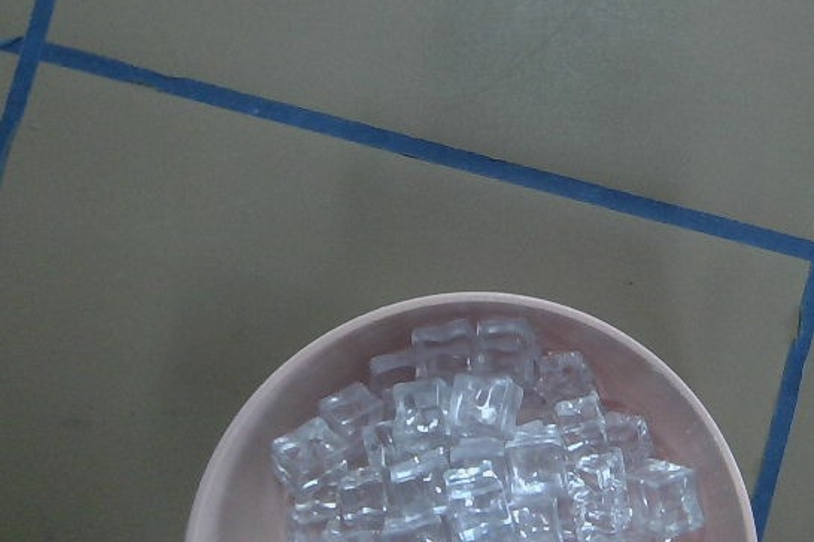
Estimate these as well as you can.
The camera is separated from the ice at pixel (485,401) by 27.8 centimetres.
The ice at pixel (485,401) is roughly 2.7 centimetres across.
